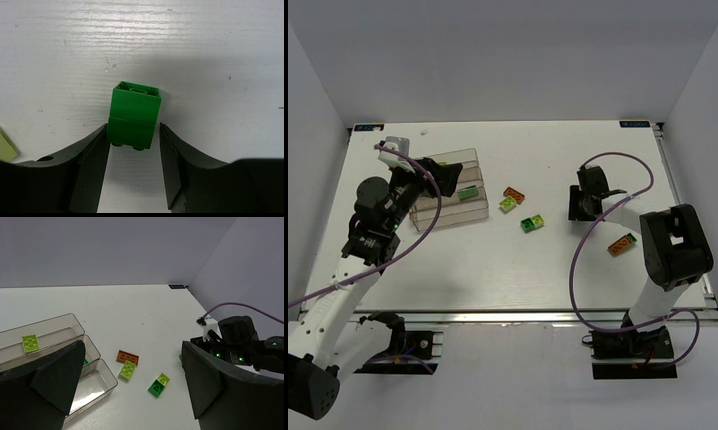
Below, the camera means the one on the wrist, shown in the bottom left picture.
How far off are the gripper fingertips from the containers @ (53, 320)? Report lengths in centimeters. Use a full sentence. The straight-line distance between the gripper tips and the containers @ (53, 320) is 37.9cm.
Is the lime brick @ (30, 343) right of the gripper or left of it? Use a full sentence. Relative to the end effector, the lime brick @ (30, 343) falls on the left.
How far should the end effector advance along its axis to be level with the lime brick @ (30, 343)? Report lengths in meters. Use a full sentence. Only counting the approach direction, the lime brick @ (30, 343) is forward of the fingertip plane by 0.152m.
